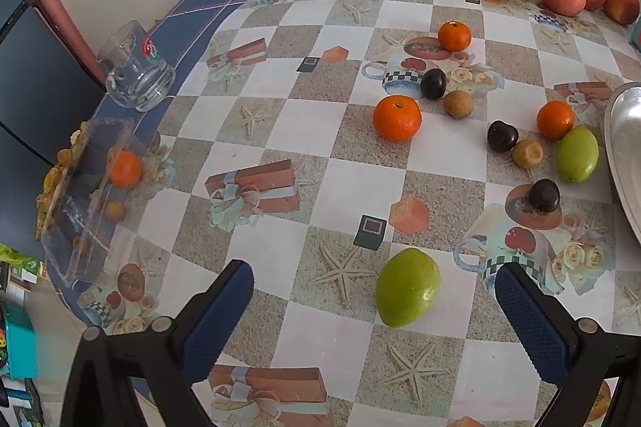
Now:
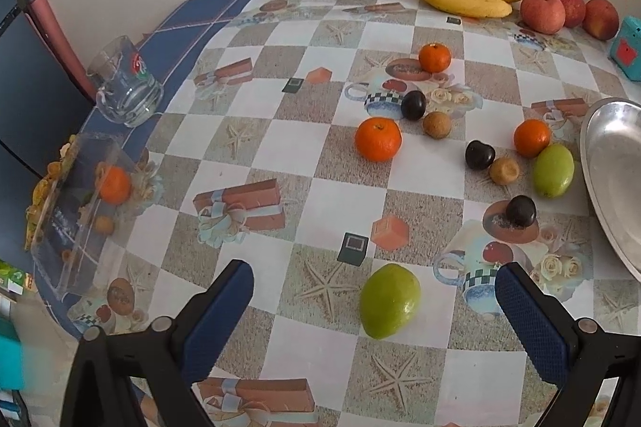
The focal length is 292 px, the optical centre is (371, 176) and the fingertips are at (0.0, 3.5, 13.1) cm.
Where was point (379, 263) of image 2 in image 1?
[398, 247]
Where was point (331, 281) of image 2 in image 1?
[347, 266]
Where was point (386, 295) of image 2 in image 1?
[404, 282]
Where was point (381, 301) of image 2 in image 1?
[399, 287]
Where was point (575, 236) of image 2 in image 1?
[598, 223]
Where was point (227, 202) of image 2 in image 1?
[240, 184]
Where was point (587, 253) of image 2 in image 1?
[609, 242]
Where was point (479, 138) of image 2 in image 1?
[502, 119]
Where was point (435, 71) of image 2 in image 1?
[455, 50]
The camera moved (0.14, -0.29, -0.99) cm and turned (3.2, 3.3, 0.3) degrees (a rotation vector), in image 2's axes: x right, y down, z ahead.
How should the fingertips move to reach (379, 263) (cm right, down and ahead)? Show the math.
Match in image 1: (398, 247)
Lens distortion: small
Without the rotation = (398, 247) rotated by (-3.2, -3.3, -0.3) degrees = (382, 264)
Disparity in x = 382 - 379 = 3 px, too small to triangulate
Estimated depth ≈ 21.3 cm
Right of the camera ≈ 0.6 cm
Down from the camera ≈ 6.5 cm
From the fingertips = (right, down, depth) - fingertips = (0.6, 6.5, 21.3) - (0.0, 3.5, 13.1) = (0.6, 3.0, 8.2) cm
Between the fingers? no
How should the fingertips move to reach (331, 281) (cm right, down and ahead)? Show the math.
Match in image 1: (347, 266)
Lens distortion: small
Without the rotation = (347, 266) rotated by (-3.2, -3.3, -0.3) degrees = (330, 285)
Disparity in y = 285 - 281 = 4 px, too small to triangulate
Estimated depth ≈ 20.9 cm
Right of the camera ≈ -3.1 cm
Down from the camera ≈ 7.9 cm
From the fingertips = (right, down, depth) - fingertips = (-3.1, 7.9, 20.9) - (0.0, 3.5, 13.1) = (-3.1, 4.4, 7.8) cm
Between the fingers? no
